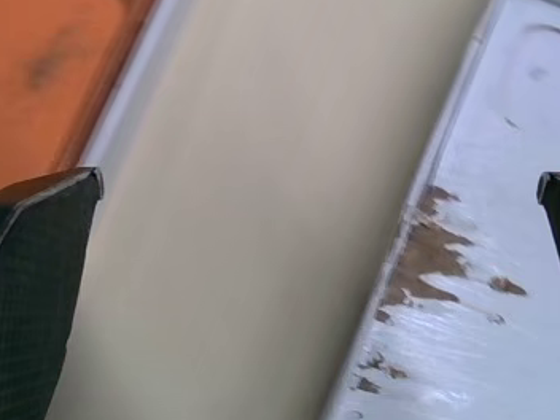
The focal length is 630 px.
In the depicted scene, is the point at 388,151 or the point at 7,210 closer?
the point at 7,210

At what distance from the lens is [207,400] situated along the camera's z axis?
15.8 centimetres

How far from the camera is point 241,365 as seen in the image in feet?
0.528

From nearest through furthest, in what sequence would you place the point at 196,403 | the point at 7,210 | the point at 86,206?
the point at 7,210 < the point at 86,206 < the point at 196,403

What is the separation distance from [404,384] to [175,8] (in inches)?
5.20

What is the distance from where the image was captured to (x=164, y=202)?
174 mm

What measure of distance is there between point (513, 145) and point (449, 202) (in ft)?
0.094

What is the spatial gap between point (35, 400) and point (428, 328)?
4.34 inches

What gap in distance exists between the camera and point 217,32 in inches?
7.67

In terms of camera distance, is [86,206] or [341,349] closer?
[86,206]

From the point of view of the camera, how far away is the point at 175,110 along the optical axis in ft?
0.602

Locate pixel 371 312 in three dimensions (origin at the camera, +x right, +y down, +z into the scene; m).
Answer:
(0.024, 0.027, 0.166)

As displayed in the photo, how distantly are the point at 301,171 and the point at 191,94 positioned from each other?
0.135 feet

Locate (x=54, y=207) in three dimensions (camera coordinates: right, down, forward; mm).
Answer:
(-30, 0, 81)

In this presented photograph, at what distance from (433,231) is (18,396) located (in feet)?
0.413

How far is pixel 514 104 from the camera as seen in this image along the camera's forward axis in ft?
0.618

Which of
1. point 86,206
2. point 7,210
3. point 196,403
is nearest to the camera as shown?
point 7,210

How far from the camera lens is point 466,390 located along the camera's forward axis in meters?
0.157

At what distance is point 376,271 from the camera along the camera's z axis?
0.557 ft

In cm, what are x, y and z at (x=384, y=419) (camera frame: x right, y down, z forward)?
(2.6, 5.1, 15.6)

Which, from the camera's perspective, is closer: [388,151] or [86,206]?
[86,206]

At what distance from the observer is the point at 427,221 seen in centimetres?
17.4

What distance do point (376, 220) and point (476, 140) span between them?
0.040m
